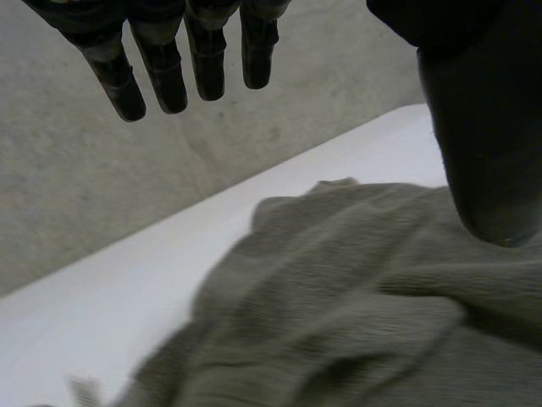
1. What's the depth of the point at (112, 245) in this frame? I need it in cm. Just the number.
63.0
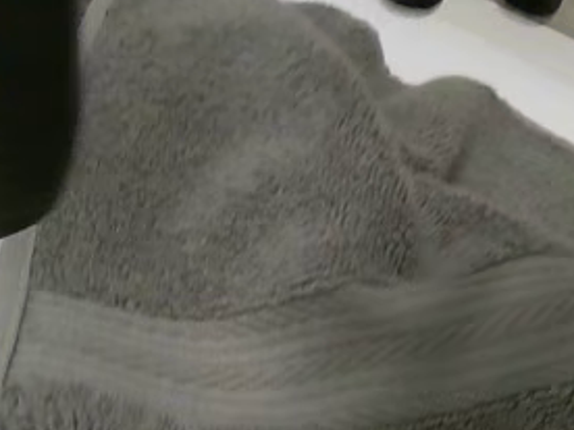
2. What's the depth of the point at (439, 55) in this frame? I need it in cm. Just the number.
55.3
